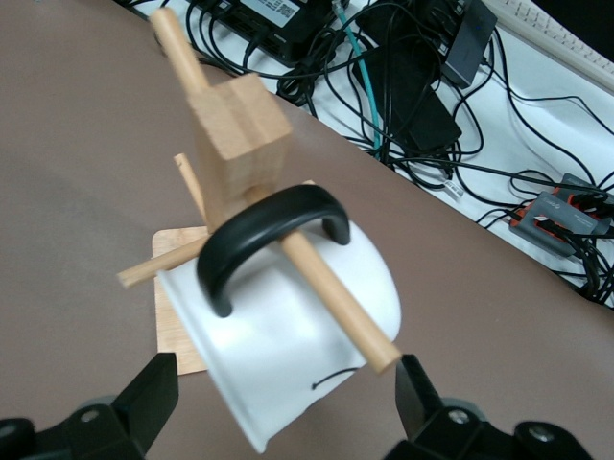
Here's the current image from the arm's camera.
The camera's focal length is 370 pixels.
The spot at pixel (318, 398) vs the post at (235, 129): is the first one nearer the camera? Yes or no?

No

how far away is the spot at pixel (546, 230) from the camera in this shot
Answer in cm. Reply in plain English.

The depth is 52.2 centimetres.

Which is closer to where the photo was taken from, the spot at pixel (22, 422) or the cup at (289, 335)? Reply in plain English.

The spot at pixel (22, 422) is closer to the camera.

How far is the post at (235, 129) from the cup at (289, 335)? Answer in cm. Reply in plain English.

That's roughly 8.0 centimetres.

